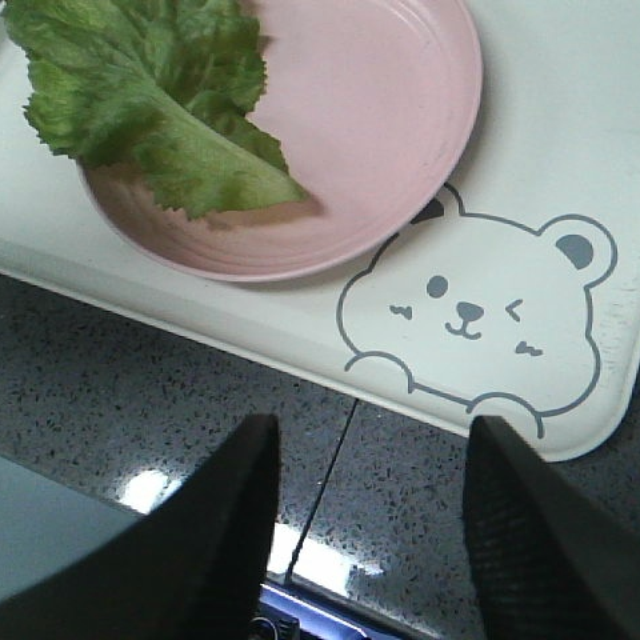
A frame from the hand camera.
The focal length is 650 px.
<question>Gripper pointing at the tray at column 507, row 306 with under 30mm of offset from its axis? (Y/N)</question>
<answer>N</answer>
<question>Please estimate how far the green frilly lettuce leaf lies ahead of the gripper tips along its pointing axis. (in mm)</question>
<answer>About 226mm, forward only.</answer>
<question>gap between jaw tips and the pink plate? (in mm)</question>
<answer>Something like 240mm.</answer>
<question>What direction, left or right, puts the gripper in line with the green frilly lettuce leaf?</question>
<answer>Left.</answer>
